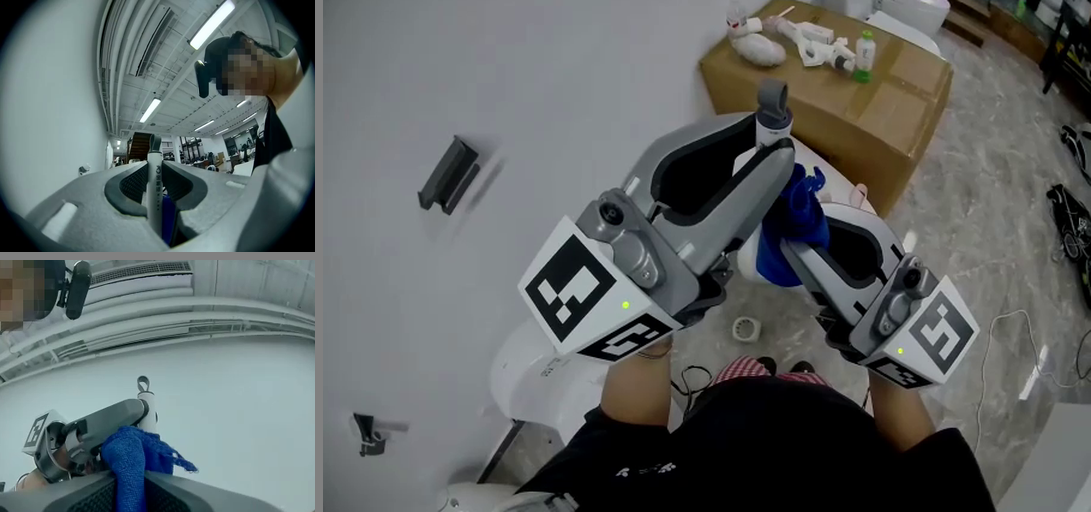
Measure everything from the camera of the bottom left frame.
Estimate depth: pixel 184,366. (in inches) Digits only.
55.0
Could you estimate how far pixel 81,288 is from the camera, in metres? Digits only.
0.182
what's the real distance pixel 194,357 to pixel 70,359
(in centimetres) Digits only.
149.9
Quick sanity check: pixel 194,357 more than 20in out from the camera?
Yes
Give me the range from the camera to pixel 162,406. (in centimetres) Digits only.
107.1
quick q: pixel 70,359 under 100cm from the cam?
No
